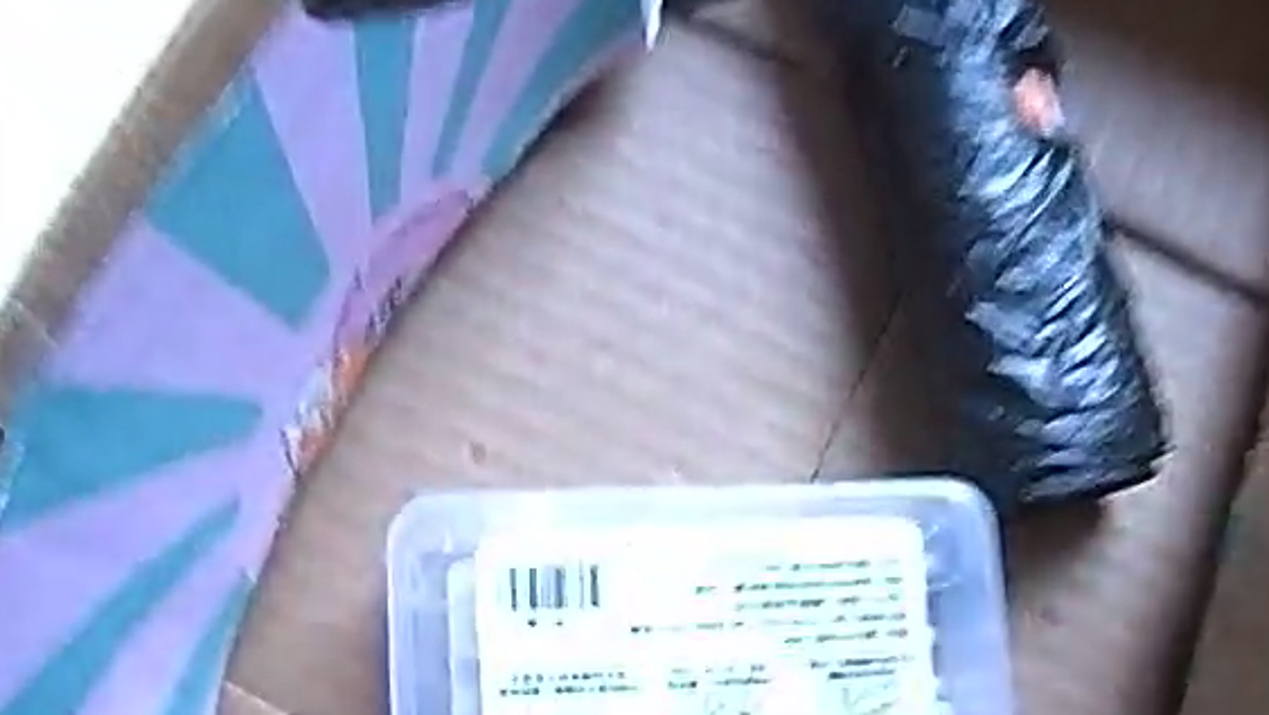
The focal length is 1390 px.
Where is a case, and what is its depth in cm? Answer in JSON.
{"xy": [702, 695], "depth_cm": 18.3}
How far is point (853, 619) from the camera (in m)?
0.190
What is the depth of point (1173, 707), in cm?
22.7
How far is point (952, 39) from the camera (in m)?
0.220
